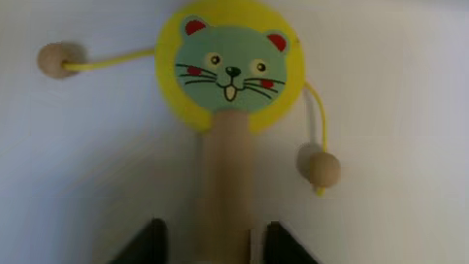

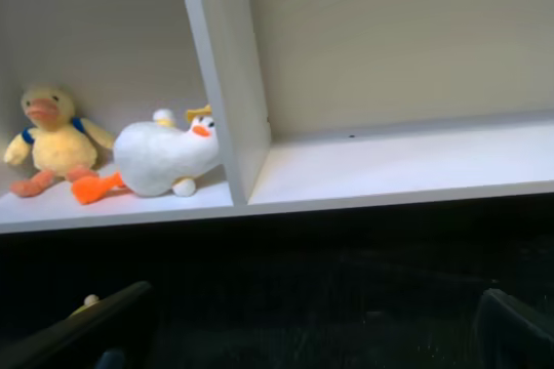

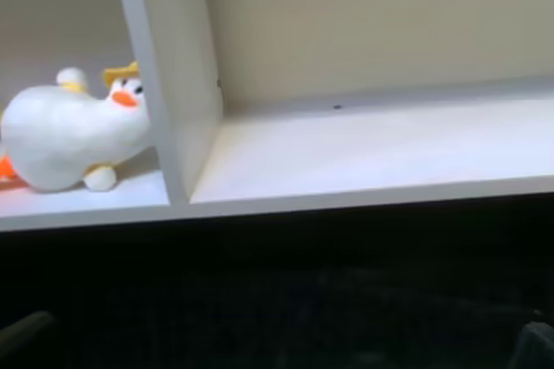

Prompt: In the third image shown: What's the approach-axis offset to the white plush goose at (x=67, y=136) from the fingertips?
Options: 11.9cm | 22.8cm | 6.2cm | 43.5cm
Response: 22.8cm

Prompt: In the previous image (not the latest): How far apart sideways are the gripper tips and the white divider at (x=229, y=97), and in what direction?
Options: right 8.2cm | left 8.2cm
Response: left 8.2cm

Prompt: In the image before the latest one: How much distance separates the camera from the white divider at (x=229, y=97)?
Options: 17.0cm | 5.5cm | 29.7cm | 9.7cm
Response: 29.7cm

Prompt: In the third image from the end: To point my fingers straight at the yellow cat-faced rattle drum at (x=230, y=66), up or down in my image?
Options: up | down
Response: up

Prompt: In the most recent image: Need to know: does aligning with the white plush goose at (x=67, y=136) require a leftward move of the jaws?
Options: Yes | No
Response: Yes

